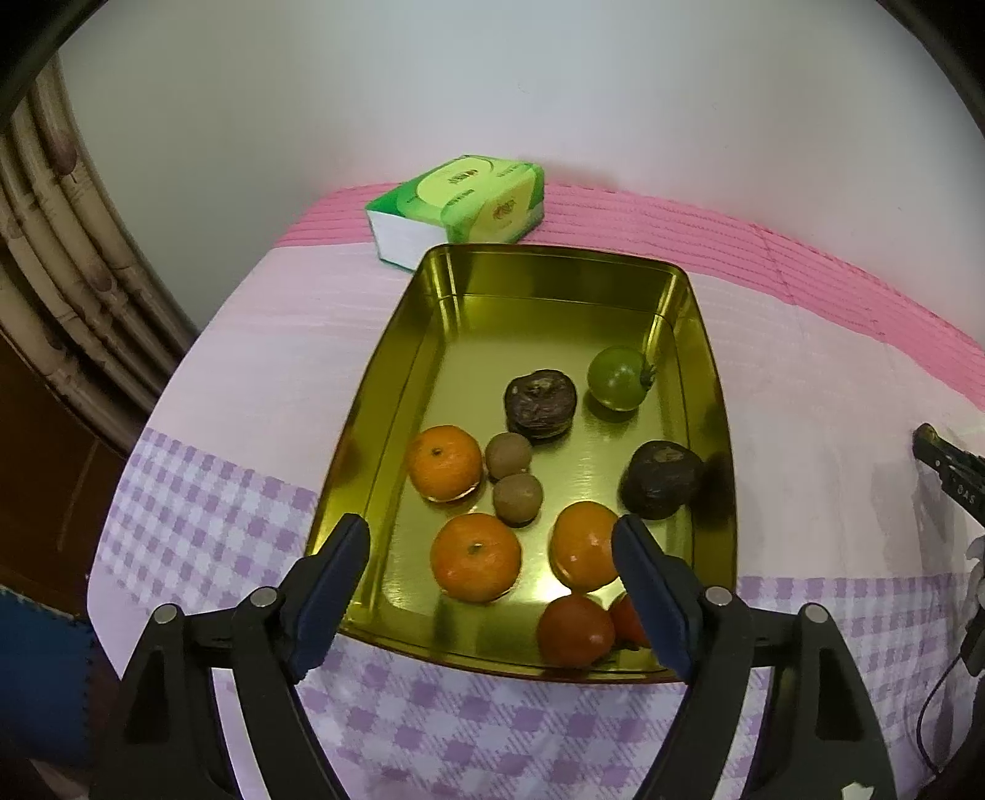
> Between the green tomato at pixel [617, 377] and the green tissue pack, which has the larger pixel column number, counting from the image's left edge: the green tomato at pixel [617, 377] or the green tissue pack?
the green tomato
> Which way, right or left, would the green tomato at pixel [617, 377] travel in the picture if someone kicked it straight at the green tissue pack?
left
